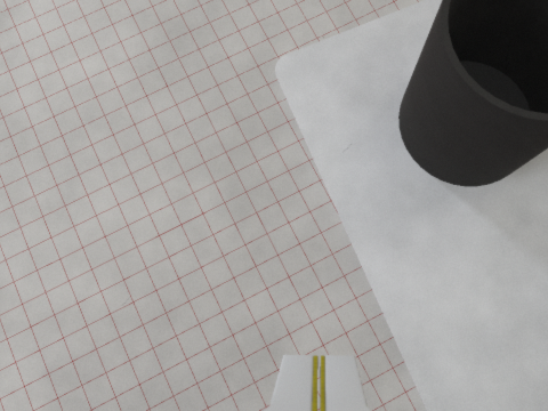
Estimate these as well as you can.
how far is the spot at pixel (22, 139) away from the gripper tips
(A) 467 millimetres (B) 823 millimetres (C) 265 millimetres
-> (C) 265 millimetres
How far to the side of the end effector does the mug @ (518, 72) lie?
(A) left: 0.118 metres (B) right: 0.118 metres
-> (B) right: 0.118 metres
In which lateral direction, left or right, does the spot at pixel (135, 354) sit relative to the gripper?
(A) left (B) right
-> (A) left
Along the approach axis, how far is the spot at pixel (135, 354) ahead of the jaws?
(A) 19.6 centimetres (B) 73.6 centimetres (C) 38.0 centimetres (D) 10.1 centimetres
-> (D) 10.1 centimetres
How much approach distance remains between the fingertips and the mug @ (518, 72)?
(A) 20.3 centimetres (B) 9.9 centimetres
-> (A) 20.3 centimetres
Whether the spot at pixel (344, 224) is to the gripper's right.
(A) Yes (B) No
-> (A) Yes
